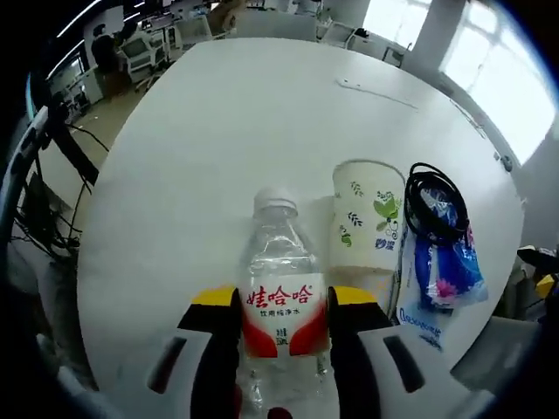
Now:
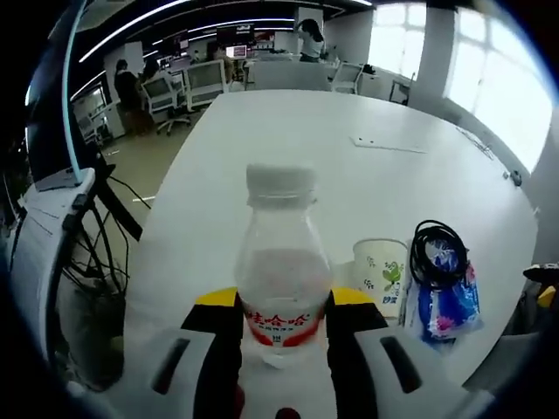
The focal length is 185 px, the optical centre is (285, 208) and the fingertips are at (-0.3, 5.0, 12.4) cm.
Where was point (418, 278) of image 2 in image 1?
[414, 227]
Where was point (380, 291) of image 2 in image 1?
[371, 229]
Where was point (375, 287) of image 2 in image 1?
[363, 224]
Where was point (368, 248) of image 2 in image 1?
[353, 171]
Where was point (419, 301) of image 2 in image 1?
[416, 257]
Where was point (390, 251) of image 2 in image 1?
[384, 178]
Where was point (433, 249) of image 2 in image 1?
[429, 197]
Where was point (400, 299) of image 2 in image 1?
[398, 246]
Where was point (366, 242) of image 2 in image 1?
[351, 164]
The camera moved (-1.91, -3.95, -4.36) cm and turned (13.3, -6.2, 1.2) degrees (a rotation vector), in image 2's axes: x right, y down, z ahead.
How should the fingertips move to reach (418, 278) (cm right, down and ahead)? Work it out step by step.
Same point in image 1: (414, 227)
Lens distortion: too large to triangulate
Estimated depth ≈ 18.4 cm
Right of the camera ≈ 17.7 cm
Down from the camera ≈ 9.4 cm
Offset = (right, down, depth) − fingertips = (17.7, 9.4, 18.4) − (-0.3, 5.0, 12.4) = (18.0, 4.4, 6.0) cm
Is that point where the fingertips would close? no
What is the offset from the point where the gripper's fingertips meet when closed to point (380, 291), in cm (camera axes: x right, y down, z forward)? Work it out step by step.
Same point in image 1: (371, 229)
Lens distortion: too large to triangulate
Estimated depth ≈ 14.2 cm
Right of the camera ≈ 8.8 cm
Down from the camera ≈ 7.7 cm
Offset = (right, down, depth) − fingertips = (8.8, 7.7, 14.2) − (-0.3, 5.0, 12.4) = (9.1, 2.7, 1.8) cm
Is that point where the fingertips would close? no
